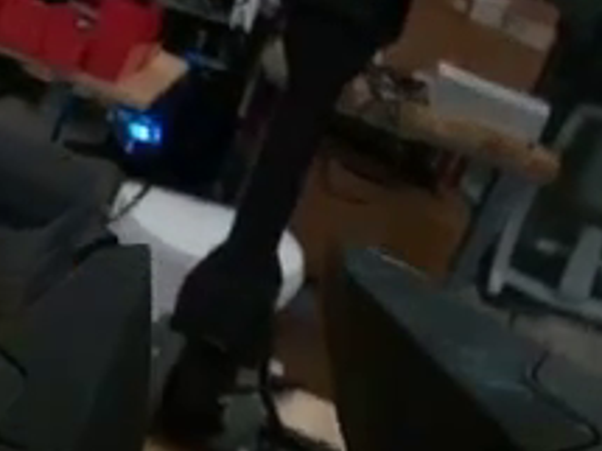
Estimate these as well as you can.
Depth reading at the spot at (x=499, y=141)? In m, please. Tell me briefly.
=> Estimated at 2.38m.
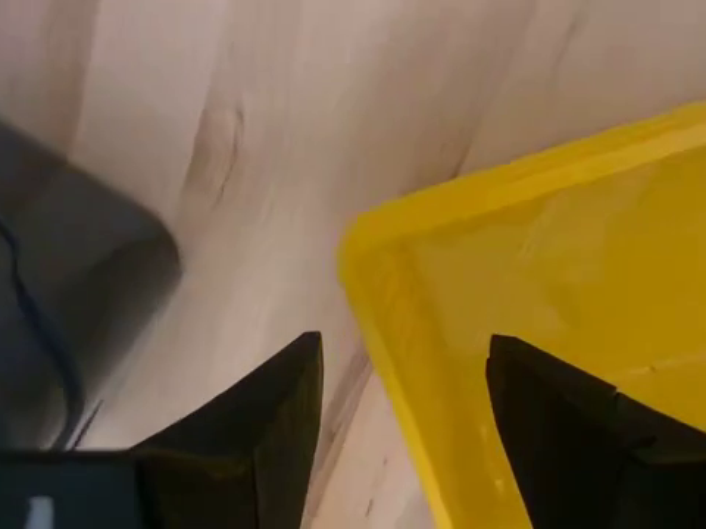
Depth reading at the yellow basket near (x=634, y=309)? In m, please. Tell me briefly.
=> Estimated at 0.18m.
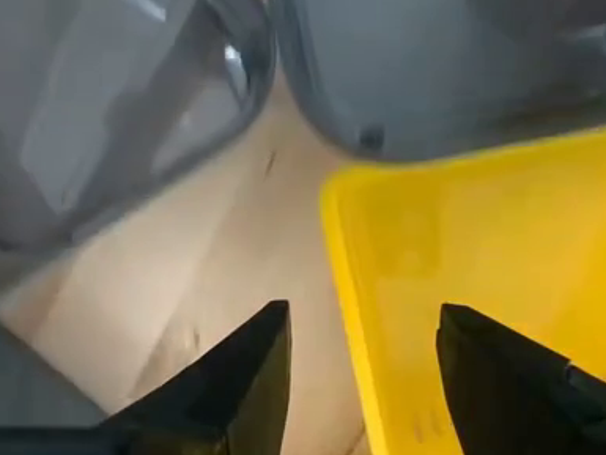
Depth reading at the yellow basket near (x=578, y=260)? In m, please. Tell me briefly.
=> Estimated at 0.20m.
